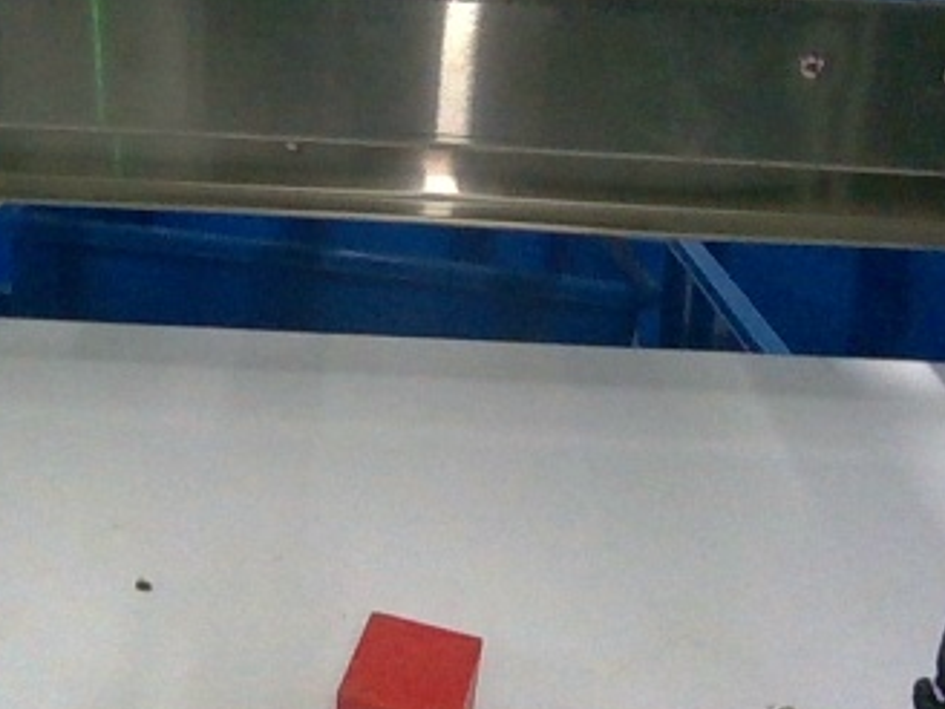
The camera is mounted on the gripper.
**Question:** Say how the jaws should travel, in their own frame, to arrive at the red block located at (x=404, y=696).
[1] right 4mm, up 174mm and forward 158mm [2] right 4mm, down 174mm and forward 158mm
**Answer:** 2

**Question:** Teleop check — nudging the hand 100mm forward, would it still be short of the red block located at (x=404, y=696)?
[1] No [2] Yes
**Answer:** 2

